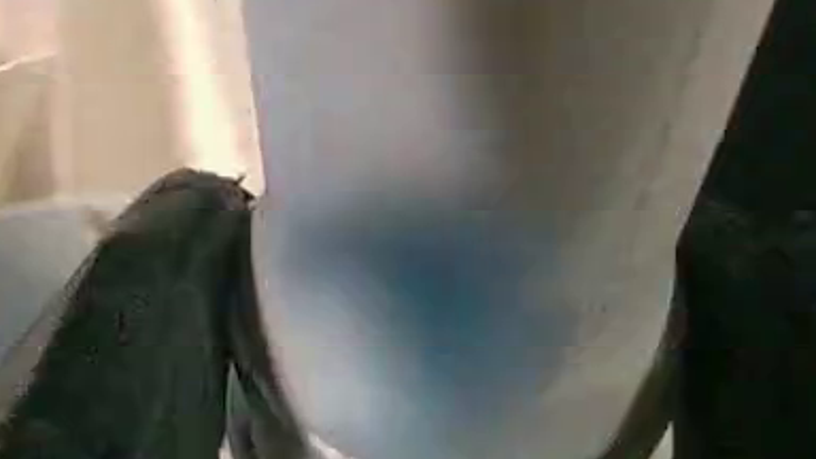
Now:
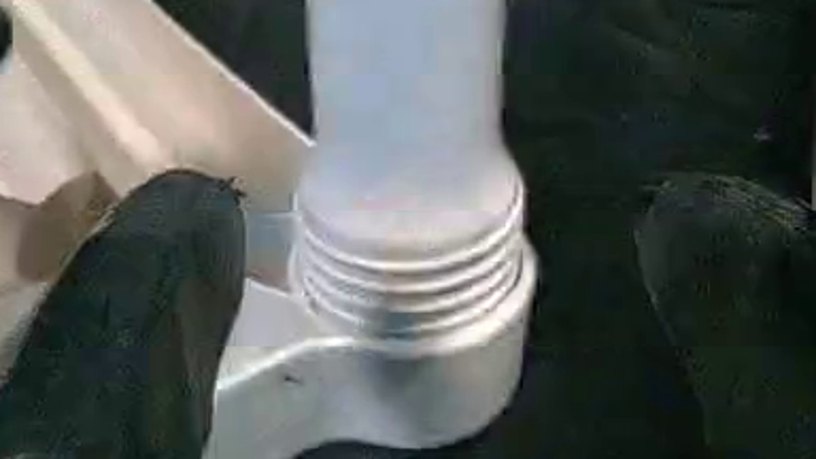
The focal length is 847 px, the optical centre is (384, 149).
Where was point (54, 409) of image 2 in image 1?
on the gripper
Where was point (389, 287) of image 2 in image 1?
moved
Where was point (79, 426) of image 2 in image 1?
on the gripper
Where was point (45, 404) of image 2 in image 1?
on the gripper
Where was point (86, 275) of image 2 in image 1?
on the gripper
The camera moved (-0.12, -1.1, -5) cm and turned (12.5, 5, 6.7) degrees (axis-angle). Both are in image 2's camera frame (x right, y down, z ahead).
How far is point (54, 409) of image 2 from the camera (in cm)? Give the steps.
Same point in image 1: it moves with the camera, so can't triangulate
Depth by eye ≈ 6.1 cm
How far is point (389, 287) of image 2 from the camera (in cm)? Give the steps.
Same point in image 1: it moved, so can't triangulate
Depth by eye ≈ 16.3 cm
